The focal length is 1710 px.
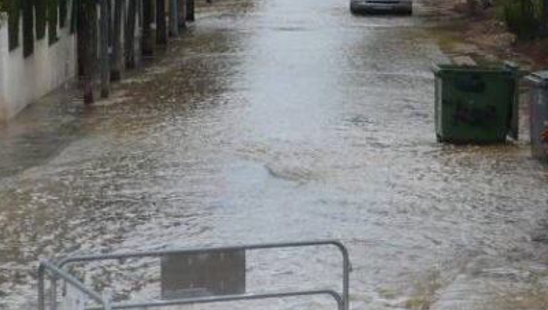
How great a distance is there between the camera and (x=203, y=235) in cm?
1652

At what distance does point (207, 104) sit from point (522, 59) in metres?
9.15

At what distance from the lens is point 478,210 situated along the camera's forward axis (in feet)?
59.0

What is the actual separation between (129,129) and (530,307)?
1292 cm

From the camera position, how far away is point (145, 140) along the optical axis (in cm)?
2393

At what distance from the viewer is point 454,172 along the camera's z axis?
20.7m

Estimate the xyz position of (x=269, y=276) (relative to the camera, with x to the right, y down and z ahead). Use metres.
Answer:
(-0.04, 1.05, 14.78)

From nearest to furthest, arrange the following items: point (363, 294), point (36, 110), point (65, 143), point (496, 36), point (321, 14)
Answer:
point (363, 294) → point (65, 143) → point (36, 110) → point (496, 36) → point (321, 14)

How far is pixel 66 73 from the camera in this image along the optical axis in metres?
34.5

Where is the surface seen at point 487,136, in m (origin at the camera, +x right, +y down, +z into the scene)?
(2.88, -0.25, 23.05)

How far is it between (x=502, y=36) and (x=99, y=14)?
1303 cm

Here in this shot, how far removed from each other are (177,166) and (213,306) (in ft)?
25.1

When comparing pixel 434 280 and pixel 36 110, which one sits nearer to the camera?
pixel 434 280

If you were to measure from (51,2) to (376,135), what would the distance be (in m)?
10.5

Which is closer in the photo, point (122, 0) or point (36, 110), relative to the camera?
point (36, 110)

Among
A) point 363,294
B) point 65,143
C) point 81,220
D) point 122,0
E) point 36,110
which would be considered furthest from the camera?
point 122,0

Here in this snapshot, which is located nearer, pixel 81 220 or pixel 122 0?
pixel 81 220

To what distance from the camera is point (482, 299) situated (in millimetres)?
13613

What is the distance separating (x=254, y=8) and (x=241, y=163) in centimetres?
3515

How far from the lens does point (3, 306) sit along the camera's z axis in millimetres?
13654

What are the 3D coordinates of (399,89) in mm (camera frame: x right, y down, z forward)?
(2243, -1164, 30545)

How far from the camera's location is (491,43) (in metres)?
40.4

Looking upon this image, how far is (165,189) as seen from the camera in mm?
19353
